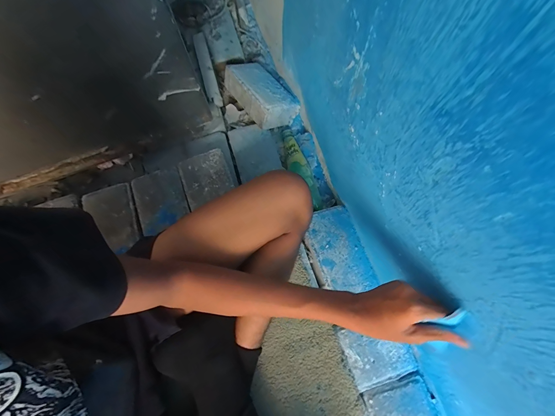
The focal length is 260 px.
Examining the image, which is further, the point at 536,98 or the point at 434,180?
the point at 434,180

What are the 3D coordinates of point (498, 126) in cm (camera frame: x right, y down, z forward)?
(17.2, -6.4, 20.4)

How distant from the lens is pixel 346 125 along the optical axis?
453mm

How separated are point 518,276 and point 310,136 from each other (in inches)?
19.73

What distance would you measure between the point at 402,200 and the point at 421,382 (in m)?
0.334

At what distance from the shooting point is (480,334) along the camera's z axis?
11.52 inches

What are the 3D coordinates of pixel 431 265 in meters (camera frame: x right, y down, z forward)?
(0.202, 0.076, 0.342)

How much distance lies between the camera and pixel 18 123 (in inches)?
17.12

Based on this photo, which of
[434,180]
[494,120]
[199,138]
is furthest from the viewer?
[199,138]

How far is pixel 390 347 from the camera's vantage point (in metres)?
0.465

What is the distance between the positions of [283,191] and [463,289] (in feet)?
0.876

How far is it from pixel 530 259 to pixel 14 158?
0.773 m

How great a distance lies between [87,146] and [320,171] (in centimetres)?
50.8

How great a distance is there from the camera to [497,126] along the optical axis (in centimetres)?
20.4

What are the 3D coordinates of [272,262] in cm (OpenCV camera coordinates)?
(-0.9, 9.0, 43.2)

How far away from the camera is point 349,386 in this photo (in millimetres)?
441

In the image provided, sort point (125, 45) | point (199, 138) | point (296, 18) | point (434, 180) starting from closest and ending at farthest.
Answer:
point (434, 180), point (125, 45), point (296, 18), point (199, 138)

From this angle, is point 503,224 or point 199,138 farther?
point 199,138

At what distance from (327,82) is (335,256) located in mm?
333

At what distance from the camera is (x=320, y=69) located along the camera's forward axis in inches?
19.38

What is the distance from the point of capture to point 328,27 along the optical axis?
1.375 ft

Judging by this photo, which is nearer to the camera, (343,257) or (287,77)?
(343,257)

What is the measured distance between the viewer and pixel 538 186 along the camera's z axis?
18.9 cm
